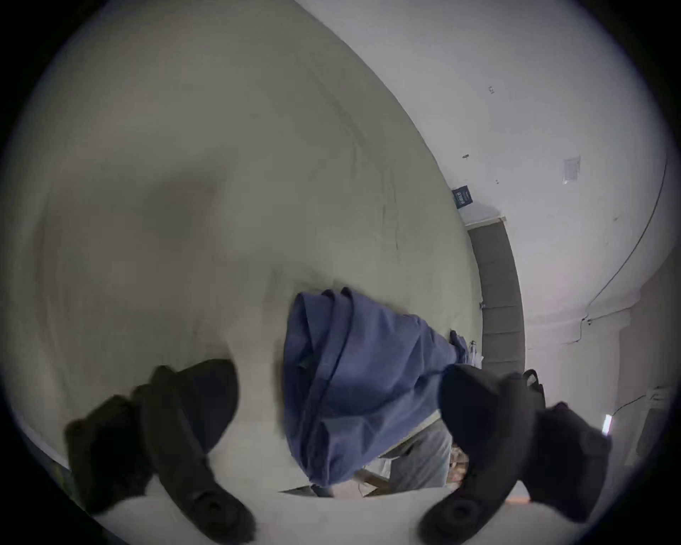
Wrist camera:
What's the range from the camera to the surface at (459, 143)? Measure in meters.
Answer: It's about 0.811 m away.
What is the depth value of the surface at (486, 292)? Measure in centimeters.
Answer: Maybe 102.4 cm.
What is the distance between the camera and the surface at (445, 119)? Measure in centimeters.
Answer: Close to 71.2 cm.
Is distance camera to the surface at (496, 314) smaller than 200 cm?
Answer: yep
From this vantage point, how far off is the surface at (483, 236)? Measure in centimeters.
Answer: Estimated at 118.3 cm.
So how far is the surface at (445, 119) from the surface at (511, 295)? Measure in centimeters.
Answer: 104.8 cm or so.
